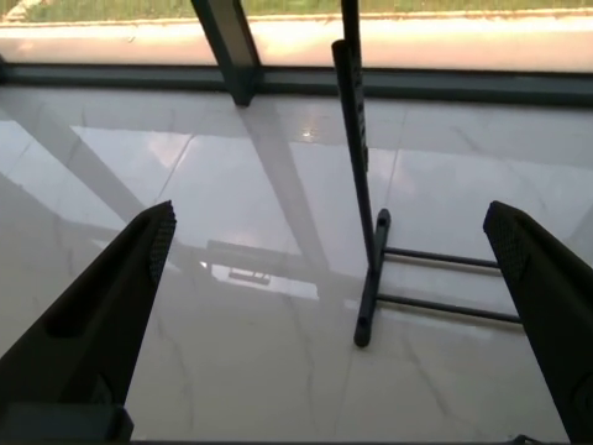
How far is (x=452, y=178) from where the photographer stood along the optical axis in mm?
1027

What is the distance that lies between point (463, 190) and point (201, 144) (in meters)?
0.739

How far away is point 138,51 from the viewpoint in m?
1.386

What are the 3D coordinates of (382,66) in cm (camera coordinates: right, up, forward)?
(25.1, 45.7, 118.3)

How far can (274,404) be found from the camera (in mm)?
864

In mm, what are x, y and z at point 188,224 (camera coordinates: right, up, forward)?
(-288, -5, 1081)

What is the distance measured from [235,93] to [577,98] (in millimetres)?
915

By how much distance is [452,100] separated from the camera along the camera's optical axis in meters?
1.125

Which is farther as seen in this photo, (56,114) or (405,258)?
(56,114)

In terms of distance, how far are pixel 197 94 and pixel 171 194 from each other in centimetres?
36.6

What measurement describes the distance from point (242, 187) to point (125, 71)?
2.235 feet

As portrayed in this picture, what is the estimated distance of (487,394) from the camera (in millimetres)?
819

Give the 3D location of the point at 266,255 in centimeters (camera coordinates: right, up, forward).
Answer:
(-7.5, -8.2, 101.3)

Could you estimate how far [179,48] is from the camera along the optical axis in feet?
4.326

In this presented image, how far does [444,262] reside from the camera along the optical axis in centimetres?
95.2

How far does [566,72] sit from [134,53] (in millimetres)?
1327

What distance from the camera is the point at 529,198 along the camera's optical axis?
96.9cm

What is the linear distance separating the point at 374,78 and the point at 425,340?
2.388ft

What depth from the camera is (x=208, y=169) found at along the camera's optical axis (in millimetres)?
1154
